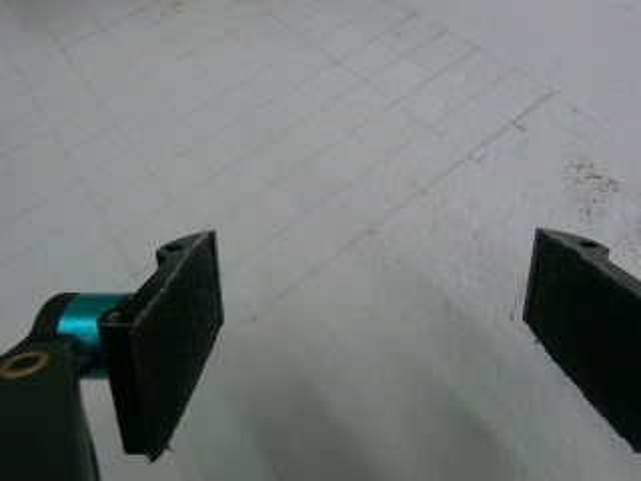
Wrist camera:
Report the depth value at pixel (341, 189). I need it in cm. 15.8 centimetres, roughly.
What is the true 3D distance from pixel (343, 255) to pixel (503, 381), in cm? approx 6.0 centimetres
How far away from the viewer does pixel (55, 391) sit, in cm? About 5.5 centimetres from the camera.
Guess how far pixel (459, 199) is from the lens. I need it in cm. About 14.8 centimetres from the camera.
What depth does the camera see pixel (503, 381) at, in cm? Depth: 11.6 centimetres.
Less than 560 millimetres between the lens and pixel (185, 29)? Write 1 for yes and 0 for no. 1
